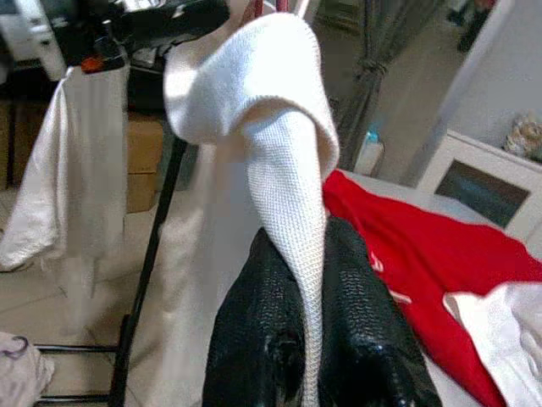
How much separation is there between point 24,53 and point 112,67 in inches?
1.92

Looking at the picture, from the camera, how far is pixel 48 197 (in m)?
0.61

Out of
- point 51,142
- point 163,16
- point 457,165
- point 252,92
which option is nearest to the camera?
point 252,92

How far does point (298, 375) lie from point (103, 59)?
0.788 ft

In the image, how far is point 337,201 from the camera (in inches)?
20.74

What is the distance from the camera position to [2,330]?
0.96 meters

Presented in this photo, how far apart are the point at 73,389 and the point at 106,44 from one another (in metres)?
0.97

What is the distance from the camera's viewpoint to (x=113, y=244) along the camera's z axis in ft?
2.47

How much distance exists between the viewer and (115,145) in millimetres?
682

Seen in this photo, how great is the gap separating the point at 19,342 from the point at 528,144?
1.79 meters

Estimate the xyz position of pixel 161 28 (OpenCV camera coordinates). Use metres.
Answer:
(-0.073, -0.113, 0.224)

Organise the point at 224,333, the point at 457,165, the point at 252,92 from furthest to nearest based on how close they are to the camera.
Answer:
the point at 457,165 → the point at 252,92 → the point at 224,333

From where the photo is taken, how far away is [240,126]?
0.09 m

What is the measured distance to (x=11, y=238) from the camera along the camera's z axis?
577 millimetres

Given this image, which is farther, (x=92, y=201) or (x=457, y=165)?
(x=457, y=165)

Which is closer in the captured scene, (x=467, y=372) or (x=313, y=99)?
(x=313, y=99)

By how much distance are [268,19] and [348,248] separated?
0.219 feet

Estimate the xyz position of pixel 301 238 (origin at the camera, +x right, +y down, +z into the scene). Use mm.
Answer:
(6, 8, 68)

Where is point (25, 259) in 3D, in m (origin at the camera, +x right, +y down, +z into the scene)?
(-0.440, 0.107, 0.609)

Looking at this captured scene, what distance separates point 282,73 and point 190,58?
0.19 metres

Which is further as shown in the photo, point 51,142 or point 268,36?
point 51,142

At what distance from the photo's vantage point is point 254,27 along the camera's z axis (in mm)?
94

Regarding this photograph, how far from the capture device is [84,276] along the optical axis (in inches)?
30.51
